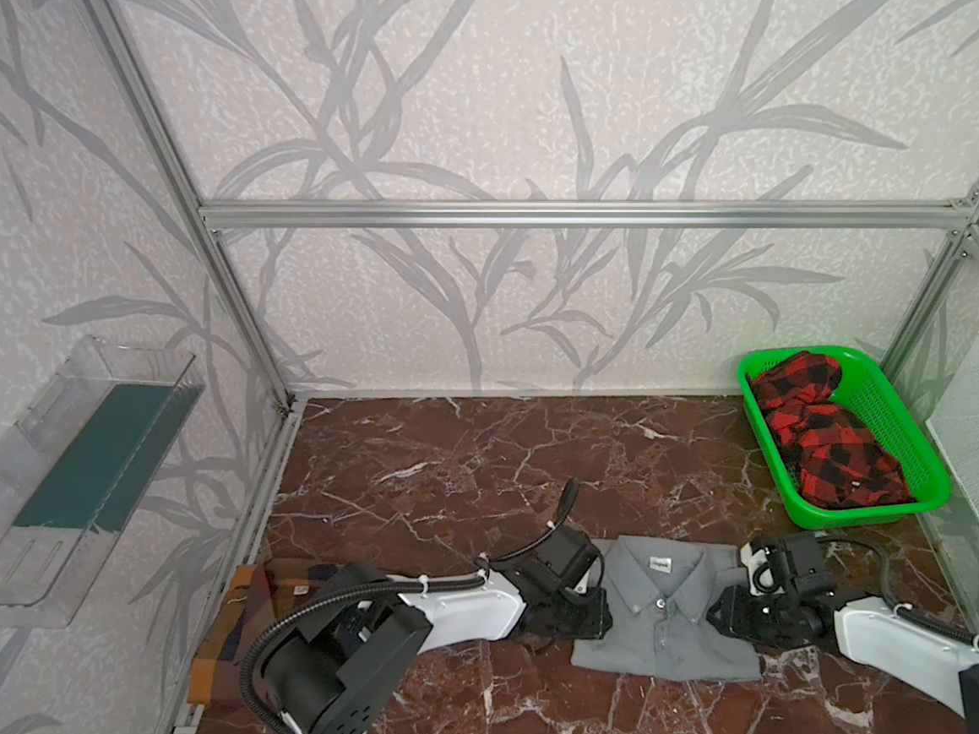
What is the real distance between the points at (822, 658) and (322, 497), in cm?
85.3
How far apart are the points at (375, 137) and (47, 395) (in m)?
0.541
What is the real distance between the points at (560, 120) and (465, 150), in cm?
14.6
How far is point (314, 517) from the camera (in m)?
1.069
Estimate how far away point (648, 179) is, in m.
0.956
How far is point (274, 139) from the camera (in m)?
0.899
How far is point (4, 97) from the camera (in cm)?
65.1
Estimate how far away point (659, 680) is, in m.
0.881
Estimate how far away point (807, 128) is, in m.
0.898
